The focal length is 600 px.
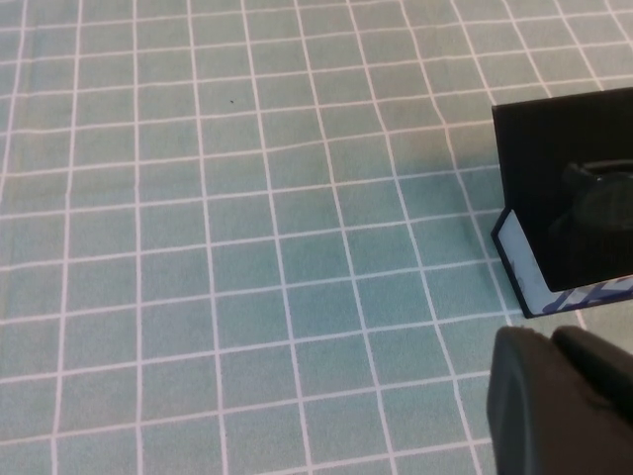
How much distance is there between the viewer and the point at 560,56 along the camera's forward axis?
20.52 inches

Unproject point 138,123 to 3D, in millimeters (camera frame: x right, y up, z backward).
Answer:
(-137, 97, -475)

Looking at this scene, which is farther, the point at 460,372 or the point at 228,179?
the point at 228,179

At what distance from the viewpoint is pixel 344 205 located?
439mm

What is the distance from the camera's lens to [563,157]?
0.376m

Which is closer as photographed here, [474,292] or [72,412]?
[72,412]

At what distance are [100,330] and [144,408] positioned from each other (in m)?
0.061

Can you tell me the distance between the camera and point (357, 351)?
0.382 meters

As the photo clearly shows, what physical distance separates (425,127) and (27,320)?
32.2 cm

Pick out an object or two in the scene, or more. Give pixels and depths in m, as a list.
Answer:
- case (564, 242): 0.373 m
- cloth (248, 248): 0.419 m

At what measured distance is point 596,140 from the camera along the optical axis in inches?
14.76

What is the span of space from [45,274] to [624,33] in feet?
1.711

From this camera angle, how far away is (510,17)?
54.6 cm

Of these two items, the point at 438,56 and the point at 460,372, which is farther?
the point at 438,56

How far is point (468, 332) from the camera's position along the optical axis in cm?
39.0

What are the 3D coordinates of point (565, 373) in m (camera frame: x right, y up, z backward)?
(0.038, -0.019, -0.090)

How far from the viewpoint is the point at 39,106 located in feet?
1.576

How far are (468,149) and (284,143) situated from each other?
0.471ft
